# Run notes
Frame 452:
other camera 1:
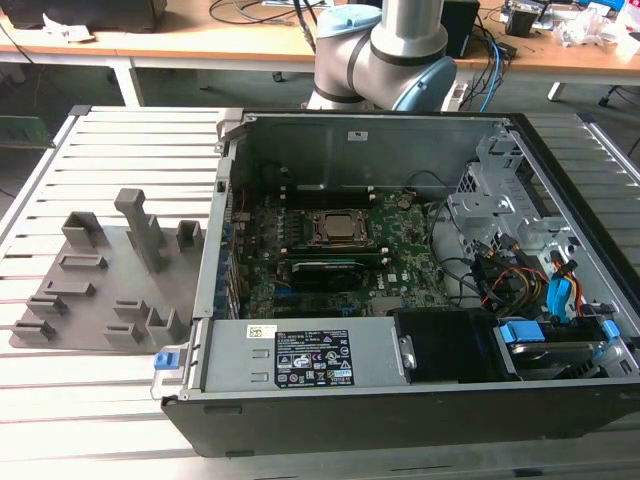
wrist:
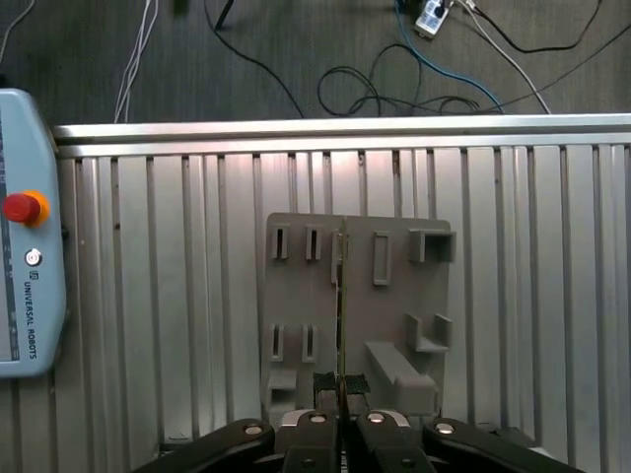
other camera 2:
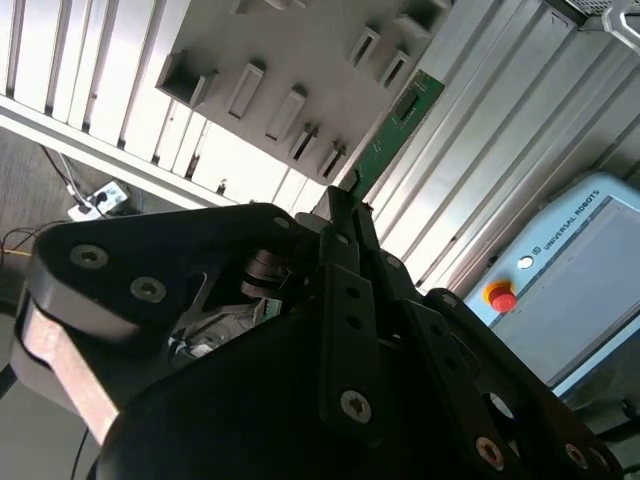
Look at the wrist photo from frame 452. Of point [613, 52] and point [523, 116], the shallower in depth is point [523, 116].
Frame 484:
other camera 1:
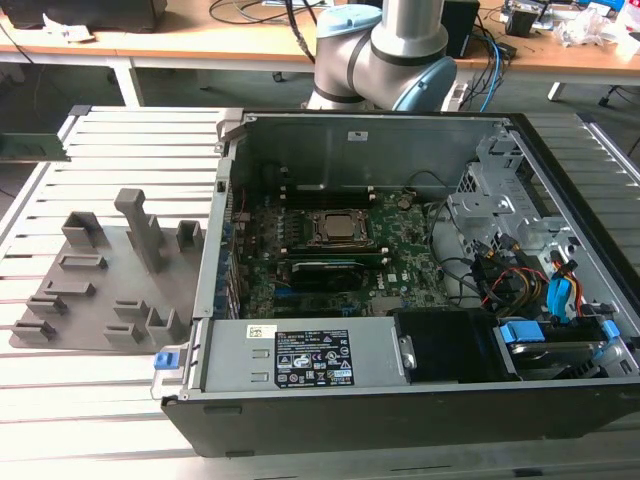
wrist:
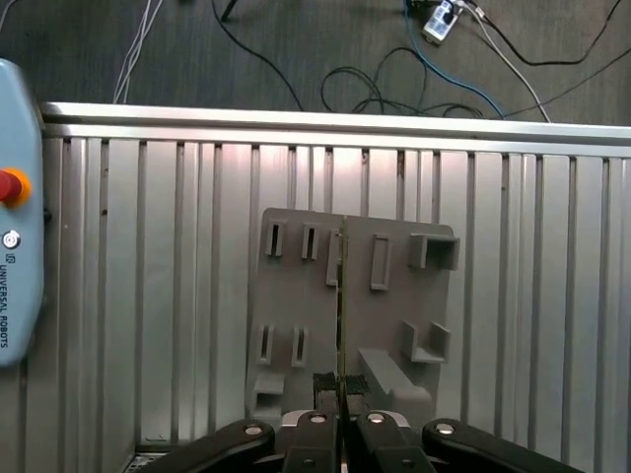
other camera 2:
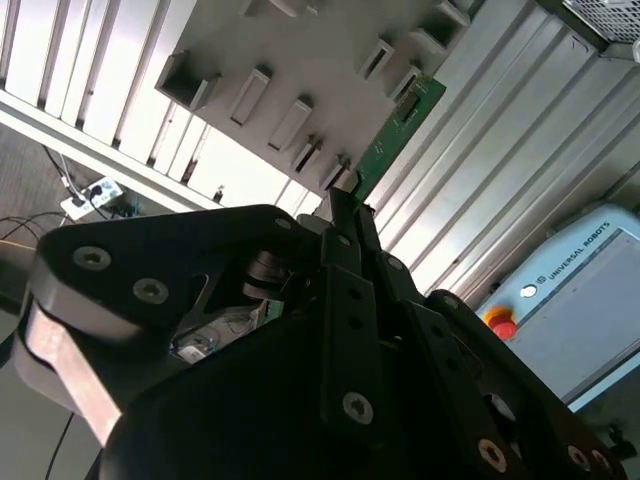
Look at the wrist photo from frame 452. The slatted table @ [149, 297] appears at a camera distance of 435 millimeters.
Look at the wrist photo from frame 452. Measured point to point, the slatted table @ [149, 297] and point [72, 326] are 91 millimeters apart.
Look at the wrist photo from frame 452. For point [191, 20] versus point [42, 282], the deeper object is point [191, 20].
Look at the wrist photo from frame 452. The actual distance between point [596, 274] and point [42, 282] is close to 611 millimeters.
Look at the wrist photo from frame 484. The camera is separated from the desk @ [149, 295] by 412 millimeters.
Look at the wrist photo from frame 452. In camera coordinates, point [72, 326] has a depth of 431 millimeters.
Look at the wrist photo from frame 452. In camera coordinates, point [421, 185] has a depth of 447 millimeters.
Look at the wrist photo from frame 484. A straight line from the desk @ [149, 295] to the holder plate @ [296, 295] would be 156 millimeters long.
